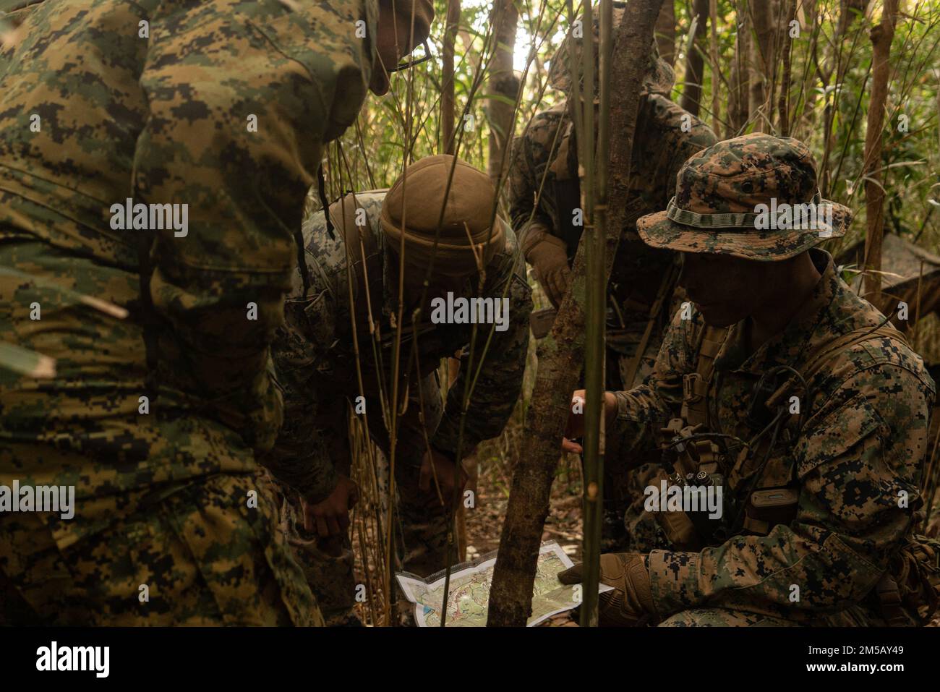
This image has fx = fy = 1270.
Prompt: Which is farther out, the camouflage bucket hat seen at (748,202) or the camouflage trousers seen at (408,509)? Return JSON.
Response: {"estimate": "camouflage trousers"}

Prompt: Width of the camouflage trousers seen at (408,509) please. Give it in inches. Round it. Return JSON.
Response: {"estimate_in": 15}

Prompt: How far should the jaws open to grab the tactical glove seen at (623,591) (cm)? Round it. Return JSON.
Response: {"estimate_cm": 11}

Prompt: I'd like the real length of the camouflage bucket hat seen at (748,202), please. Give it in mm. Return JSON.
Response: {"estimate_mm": 316}

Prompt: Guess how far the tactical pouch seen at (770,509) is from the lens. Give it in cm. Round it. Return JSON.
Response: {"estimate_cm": 186}

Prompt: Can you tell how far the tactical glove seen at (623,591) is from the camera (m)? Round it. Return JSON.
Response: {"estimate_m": 1.87}

